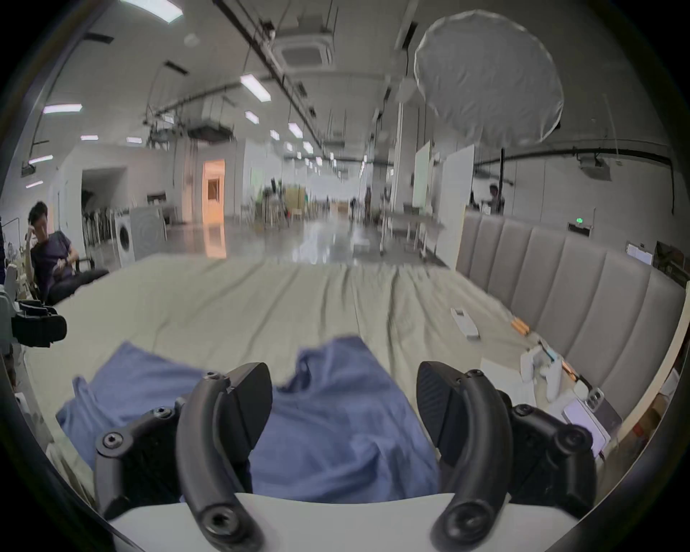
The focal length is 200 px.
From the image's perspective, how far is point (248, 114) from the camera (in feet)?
17.178

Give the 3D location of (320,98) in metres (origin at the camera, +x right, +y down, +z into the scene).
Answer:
(-0.859, -6.108, 5.237)

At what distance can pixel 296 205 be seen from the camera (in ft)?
21.337

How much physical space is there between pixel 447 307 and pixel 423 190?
3.655 m

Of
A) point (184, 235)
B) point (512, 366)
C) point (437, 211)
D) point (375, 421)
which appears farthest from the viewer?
point (184, 235)

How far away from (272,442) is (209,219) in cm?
816.9

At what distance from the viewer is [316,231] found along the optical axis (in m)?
5.068

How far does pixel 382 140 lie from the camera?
628.7cm

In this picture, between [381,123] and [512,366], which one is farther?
[381,123]

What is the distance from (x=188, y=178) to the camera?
17.536 feet

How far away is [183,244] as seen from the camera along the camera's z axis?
3.559m

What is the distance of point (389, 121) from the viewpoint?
18.307ft

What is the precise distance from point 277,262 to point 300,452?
885 mm

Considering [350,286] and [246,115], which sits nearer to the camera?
[350,286]

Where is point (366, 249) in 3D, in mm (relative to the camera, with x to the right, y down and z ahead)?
(356, -453, 3426)

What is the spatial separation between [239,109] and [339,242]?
6211 mm

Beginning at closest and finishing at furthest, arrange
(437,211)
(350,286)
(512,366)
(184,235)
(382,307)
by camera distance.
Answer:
(512,366), (382,307), (350,286), (437,211), (184,235)

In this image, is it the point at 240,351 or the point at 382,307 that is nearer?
the point at 240,351

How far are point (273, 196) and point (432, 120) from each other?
18.344ft

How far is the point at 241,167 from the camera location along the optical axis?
5856 millimetres

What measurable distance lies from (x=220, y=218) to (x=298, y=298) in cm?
758.2

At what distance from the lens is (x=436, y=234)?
3426 mm

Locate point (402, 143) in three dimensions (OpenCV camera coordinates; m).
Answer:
(1.647, -3.848, 4.951)
